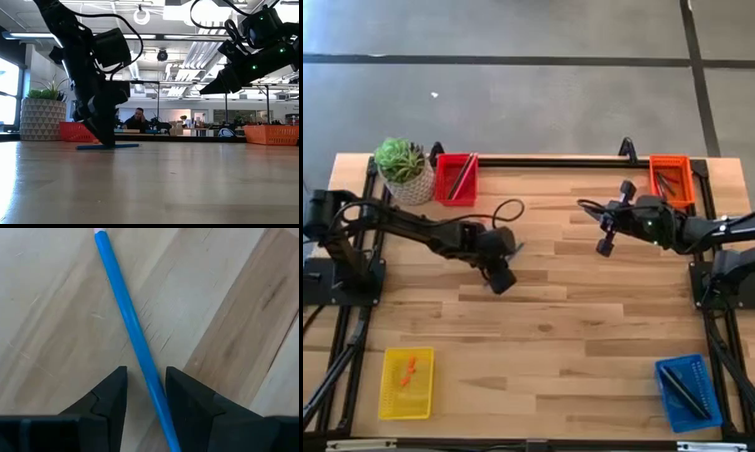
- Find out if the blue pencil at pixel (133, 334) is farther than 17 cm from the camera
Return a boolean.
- False
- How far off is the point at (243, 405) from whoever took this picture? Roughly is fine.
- 12 cm.
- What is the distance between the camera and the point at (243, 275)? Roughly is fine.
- 12 cm.
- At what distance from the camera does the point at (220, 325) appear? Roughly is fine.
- 12 cm.
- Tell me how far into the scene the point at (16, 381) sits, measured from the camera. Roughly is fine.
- 10 cm.
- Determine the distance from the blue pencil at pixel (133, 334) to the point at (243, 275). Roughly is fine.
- 7 cm.
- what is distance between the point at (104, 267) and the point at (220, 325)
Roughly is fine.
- 7 cm.
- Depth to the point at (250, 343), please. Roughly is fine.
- 12 cm.
